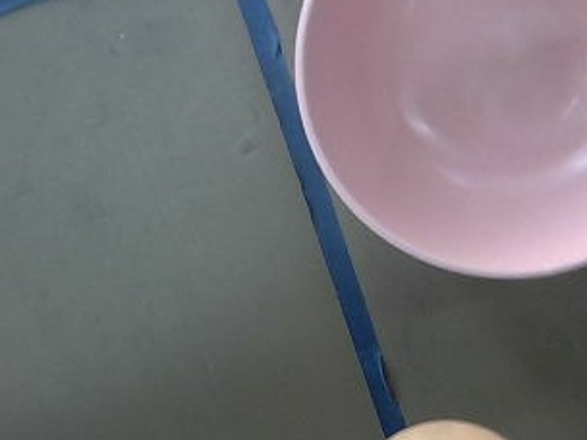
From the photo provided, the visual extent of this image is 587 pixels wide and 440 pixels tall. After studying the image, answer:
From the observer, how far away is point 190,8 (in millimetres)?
346

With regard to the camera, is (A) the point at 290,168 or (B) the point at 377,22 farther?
(A) the point at 290,168

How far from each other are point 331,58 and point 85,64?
112 mm

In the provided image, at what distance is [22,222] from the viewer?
37.6cm

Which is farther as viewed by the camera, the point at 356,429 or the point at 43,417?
the point at 43,417

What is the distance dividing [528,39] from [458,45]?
0.97 inches

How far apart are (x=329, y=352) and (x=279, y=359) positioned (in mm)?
21

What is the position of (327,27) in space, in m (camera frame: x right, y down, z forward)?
(0.011, -0.062, 0.291)

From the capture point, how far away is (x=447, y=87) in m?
0.322

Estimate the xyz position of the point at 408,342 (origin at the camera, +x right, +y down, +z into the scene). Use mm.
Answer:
(45, 49, 350)

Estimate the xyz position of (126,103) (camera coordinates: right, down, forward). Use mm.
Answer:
(-65, -45, 358)

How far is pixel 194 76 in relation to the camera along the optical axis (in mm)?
350

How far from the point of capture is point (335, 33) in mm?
297

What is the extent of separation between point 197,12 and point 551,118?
0.138 metres

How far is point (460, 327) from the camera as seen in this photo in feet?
1.129

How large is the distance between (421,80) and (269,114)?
0.061 metres

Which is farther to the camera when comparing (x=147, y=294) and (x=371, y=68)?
(x=147, y=294)

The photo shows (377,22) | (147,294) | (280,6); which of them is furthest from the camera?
(147,294)

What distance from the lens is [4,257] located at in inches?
14.96

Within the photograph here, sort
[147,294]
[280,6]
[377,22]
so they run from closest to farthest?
[377,22], [280,6], [147,294]

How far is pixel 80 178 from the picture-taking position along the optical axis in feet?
1.205

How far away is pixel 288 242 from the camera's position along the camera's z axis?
353mm

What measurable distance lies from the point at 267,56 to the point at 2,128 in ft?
0.367
